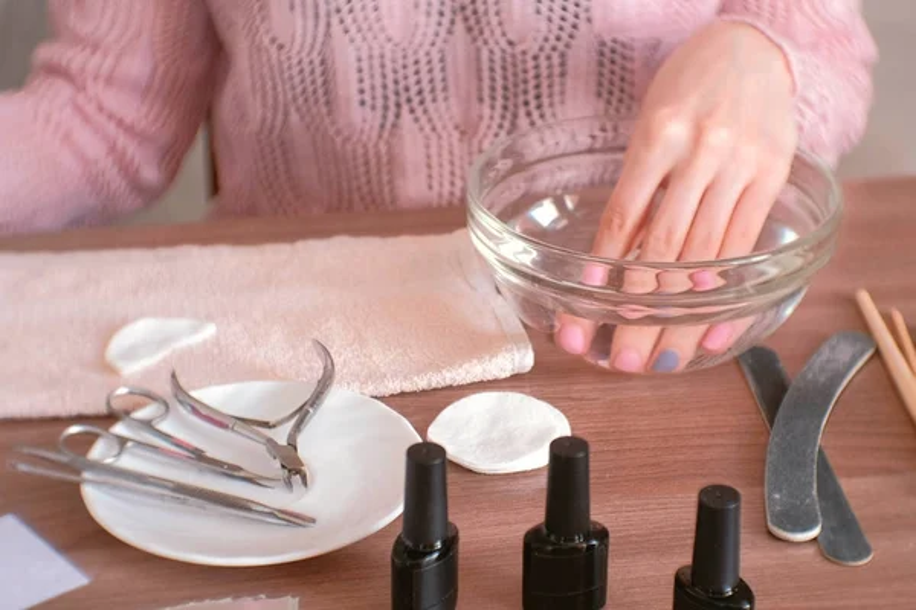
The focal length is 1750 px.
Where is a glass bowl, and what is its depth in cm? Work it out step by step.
Pixel: (599, 292)
Opposite edges: (467, 215), (803, 295)
Apparent size = √((803 − 467)² + (295 − 215)²) = 345 px
Actual size ≈ 16.1 cm
Depth = focal length × actual size / apparent size = 1750 × 16.1 / 345 = 81.7 cm
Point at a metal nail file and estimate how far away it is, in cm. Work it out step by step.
Pixel: (829, 488)
Opposite edges: (751, 348), (860, 565)
Apparent size = √((860 − 751)² + (565 − 348)²) = 243 px
Actual size ≈ 10.2 cm
Depth = focal length × actual size / apparent size = 1750 × 10.2 / 243 = 73.5 cm
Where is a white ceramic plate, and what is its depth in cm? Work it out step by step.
Pixel: (330, 497)
Opposite edges: (92, 516), (419, 439)
Apparent size = √((419 − 92)² + (516 − 439)²) = 336 px
Actual size ≈ 14.1 cm
Depth = focal length × actual size / apparent size = 1750 × 14.1 / 336 = 73.4 cm
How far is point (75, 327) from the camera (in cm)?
87.2
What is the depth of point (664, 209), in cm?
83.5
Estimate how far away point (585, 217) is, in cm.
94.5
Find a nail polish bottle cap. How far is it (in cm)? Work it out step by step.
Pixel: (716, 540)
Opposite edges: (715, 593), (719, 485)
Apparent size = √((719 − 715)² + (593 − 485)²) = 108 px
Actual size ≈ 4.0 cm
Depth = focal length × actual size / apparent size = 1750 × 4.0 / 108 = 64.8 cm
